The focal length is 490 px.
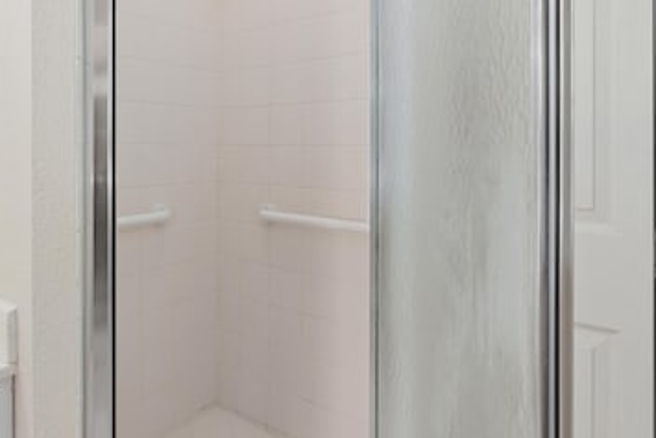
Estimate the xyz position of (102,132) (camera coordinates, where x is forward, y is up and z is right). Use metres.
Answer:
(0.92, 0.17, -0.46)

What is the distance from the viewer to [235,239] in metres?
1.80

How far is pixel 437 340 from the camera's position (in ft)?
2.68

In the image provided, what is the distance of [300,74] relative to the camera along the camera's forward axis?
64.7 inches

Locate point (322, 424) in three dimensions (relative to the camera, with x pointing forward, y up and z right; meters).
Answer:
(1.79, -0.68, -0.04)

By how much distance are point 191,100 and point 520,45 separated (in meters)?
1.32

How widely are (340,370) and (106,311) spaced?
94 cm

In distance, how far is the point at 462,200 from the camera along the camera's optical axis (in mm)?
690

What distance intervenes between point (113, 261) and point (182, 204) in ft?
2.27

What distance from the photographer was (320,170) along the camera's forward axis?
1.66 m

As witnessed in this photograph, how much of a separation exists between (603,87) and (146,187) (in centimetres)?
121

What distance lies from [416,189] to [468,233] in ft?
0.64

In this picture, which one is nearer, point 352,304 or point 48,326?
point 48,326

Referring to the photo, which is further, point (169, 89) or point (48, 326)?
point (169, 89)

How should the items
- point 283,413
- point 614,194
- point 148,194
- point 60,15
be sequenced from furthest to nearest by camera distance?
point 283,413 → point 148,194 → point 614,194 → point 60,15

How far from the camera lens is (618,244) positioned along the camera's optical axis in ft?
3.65

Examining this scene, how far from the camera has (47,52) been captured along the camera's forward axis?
822 mm

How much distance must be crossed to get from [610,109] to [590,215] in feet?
0.70

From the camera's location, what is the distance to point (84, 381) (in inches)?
38.2

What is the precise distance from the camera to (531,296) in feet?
1.72

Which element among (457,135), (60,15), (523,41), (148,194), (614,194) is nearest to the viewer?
(523,41)

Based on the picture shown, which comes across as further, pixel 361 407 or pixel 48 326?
pixel 361 407

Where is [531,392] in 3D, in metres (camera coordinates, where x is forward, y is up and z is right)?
(0.53, -0.16, 0.18)
